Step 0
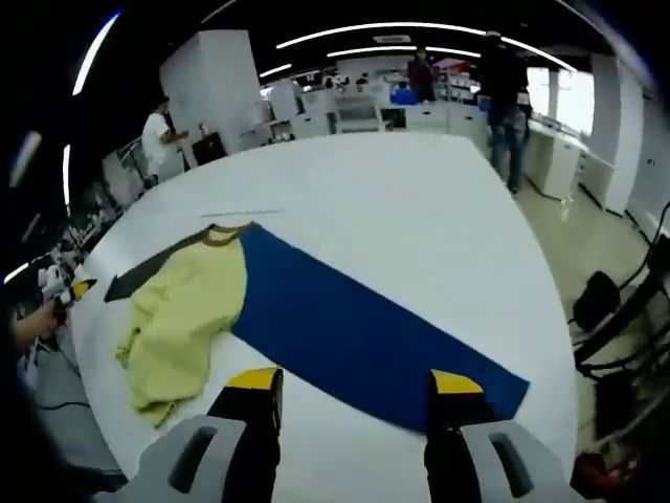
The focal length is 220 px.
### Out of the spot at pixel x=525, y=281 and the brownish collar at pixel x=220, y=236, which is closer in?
spot at pixel x=525, y=281

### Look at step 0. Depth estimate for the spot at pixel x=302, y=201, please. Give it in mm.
419

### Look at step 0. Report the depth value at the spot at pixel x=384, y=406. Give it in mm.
158

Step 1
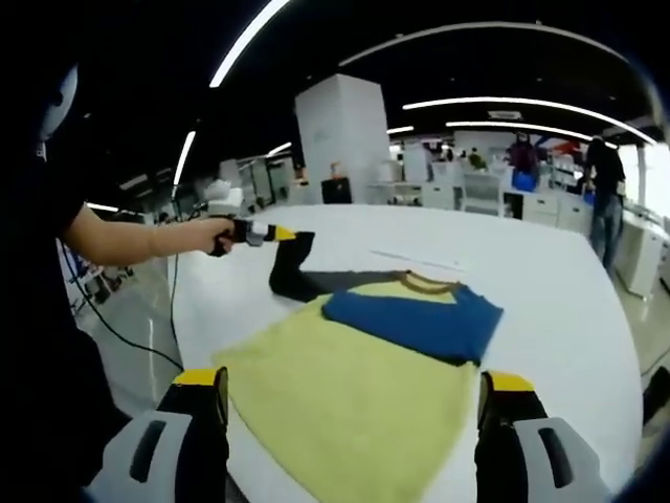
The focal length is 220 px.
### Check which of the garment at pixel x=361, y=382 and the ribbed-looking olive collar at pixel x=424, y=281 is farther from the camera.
ribbed-looking olive collar

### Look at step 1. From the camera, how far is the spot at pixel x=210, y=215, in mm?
338

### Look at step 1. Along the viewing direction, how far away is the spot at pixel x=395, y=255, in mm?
604

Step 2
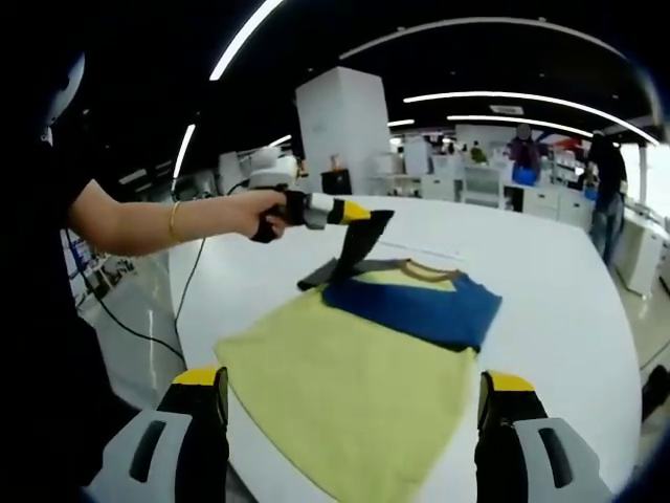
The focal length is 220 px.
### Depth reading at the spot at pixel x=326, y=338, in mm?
325

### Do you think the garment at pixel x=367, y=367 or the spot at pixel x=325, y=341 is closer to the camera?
garment at pixel x=367, y=367

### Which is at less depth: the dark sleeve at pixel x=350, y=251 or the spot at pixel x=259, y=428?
spot at pixel x=259, y=428

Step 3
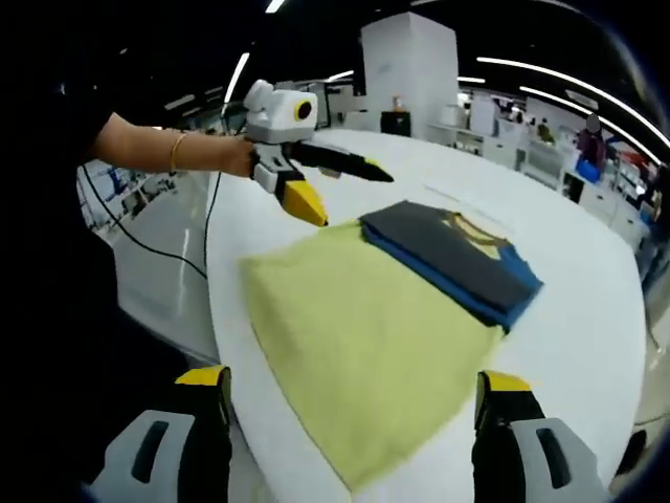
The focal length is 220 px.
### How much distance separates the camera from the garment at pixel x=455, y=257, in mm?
321

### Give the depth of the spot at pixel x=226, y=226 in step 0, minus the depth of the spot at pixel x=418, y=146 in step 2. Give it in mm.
-1763

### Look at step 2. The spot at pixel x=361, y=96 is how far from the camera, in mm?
2539

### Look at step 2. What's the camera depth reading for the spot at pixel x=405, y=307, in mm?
356

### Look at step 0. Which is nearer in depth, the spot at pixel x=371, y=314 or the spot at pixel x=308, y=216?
spot at pixel x=371, y=314

